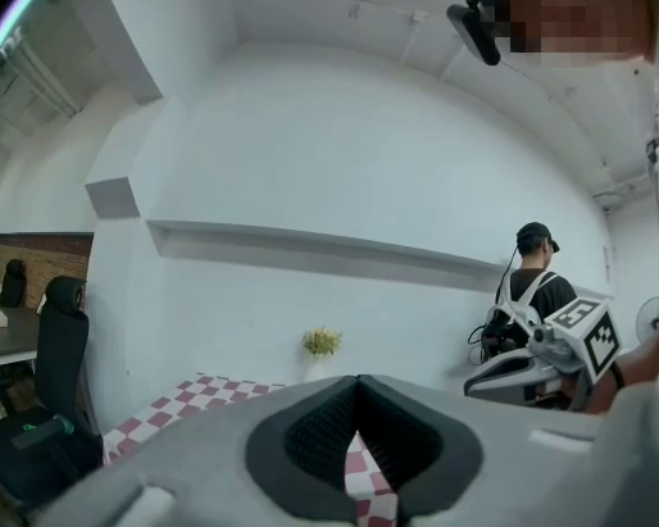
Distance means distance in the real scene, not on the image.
1. Judging from the image, how far is the point at [367, 255] from the point at [463, 301]?
About 67.8 centimetres apart.
2. What is the depth value of the point at [467, 362]?
Estimated at 93.3 centimetres.
3. From the point at [362, 145], how far is the point at [433, 187]?
Looks like 44.4 centimetres.
